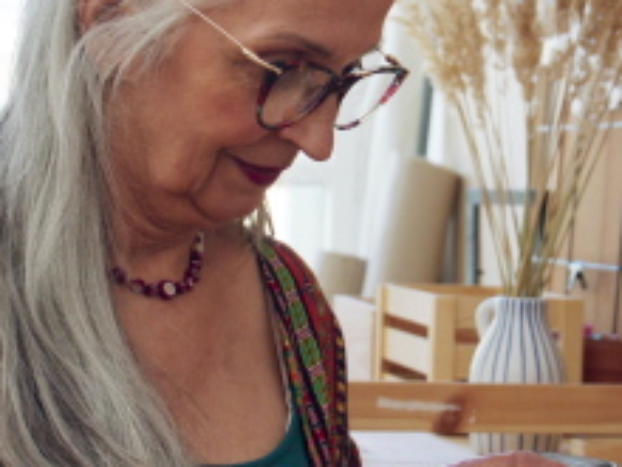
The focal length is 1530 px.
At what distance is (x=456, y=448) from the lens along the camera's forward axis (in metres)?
2.10

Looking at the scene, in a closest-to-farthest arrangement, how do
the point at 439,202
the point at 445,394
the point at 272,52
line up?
the point at 272,52 < the point at 445,394 < the point at 439,202

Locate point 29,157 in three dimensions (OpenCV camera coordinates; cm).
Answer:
(-21, -6, 118)

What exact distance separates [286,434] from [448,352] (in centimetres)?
78

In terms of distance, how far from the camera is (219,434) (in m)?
1.24

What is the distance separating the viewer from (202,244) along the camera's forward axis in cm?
131

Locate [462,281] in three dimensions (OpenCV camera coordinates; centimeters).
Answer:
(29, 9, 295)

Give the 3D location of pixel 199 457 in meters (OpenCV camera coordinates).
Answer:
(-0.09, 0.18, 1.22)

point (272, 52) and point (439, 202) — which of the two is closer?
point (272, 52)

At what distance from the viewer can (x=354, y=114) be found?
1330 millimetres

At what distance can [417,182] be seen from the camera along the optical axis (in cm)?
290

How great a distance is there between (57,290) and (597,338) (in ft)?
3.37

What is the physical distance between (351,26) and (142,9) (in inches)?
6.0

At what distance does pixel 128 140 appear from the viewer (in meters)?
1.17

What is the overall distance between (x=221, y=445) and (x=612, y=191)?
1.17 metres

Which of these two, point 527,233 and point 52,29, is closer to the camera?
point 52,29

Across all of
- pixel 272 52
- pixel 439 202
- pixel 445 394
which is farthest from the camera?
pixel 439 202

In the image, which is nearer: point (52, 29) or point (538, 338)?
point (52, 29)

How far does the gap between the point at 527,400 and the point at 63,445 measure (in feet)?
2.34

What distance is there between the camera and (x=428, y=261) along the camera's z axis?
2.90 m

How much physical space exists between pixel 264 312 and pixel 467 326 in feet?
2.46

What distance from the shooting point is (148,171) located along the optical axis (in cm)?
117

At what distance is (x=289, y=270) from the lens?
138 centimetres
